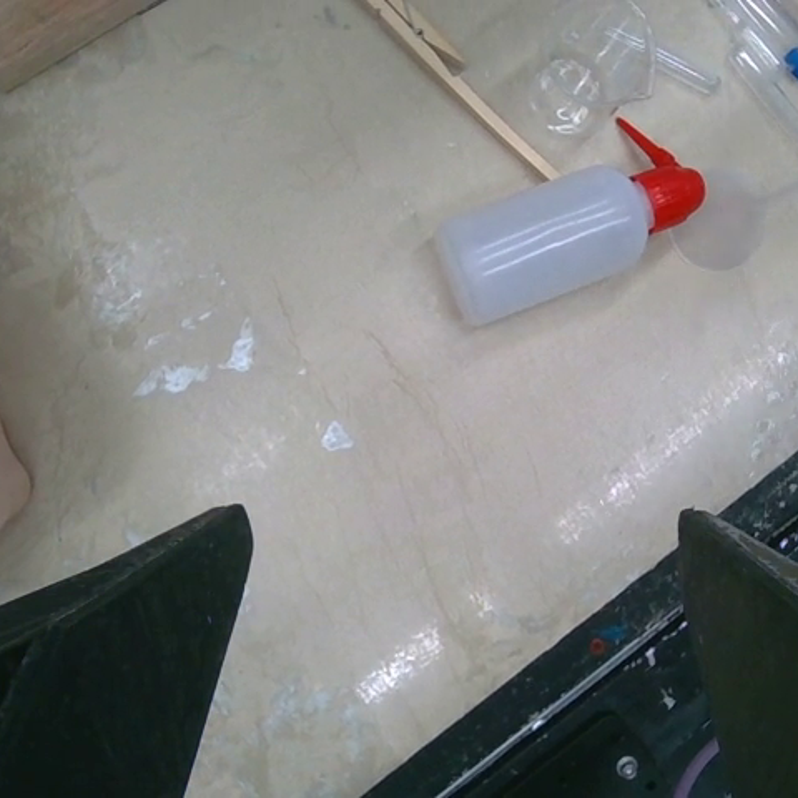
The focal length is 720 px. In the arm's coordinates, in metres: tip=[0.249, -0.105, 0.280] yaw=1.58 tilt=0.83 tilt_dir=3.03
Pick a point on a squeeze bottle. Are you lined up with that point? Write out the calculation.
Squeeze bottle: at (537, 245)
Where the gripper would land, going straight down: (420, 436)
Offset right in the image: about 0.058 m
Offset up in the image: about 0.102 m
Image right, in the arm's axes = (cos(yaw), sin(yaw)) = (cos(1.58), sin(1.58)) = (-0.009, 1.000)
Image up, in the arm's axes = (-sin(yaw), cos(yaw)) = (-1.000, -0.009)
Move = offset right * image right + offset up * image up = 0.058 * (-0.009, 1.000) + 0.102 * (-1.000, -0.009) = (-0.103, 0.057) m
Goal = tip + move = (0.249, -0.105) + (-0.103, 0.057) = (0.146, -0.048) m
Length of the move = sqrt((-0.103)^2 + 0.057^2) = 0.118 m
Lined up (within 0.02 m)? 0.118 >= 0.02, so no
